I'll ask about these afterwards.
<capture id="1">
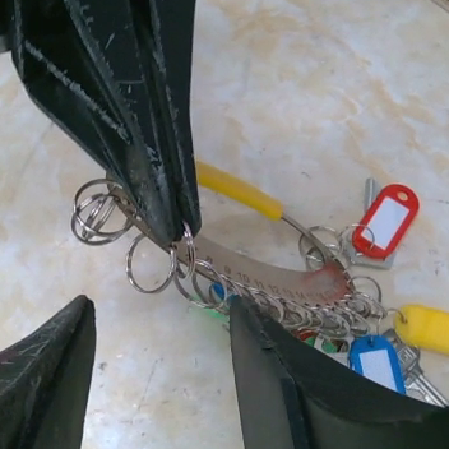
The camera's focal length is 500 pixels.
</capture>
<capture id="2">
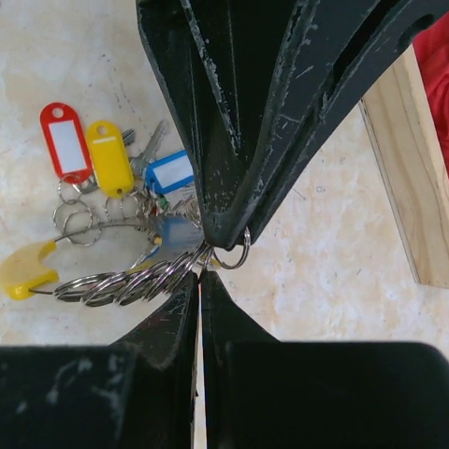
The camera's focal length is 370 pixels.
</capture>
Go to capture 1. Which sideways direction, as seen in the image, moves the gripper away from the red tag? Left
